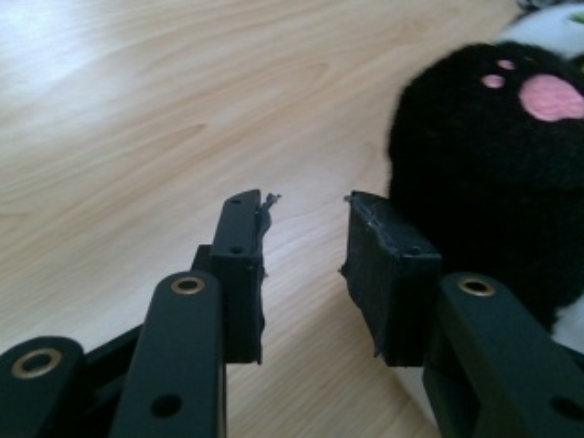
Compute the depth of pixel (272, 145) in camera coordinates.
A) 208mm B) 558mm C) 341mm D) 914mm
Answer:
A
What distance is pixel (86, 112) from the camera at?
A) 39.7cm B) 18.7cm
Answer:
B
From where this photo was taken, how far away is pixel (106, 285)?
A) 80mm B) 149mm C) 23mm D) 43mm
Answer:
B
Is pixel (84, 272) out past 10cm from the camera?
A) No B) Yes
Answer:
B
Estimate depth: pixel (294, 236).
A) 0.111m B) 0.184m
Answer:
B
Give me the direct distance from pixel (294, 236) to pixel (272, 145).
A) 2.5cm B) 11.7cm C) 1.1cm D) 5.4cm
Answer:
D
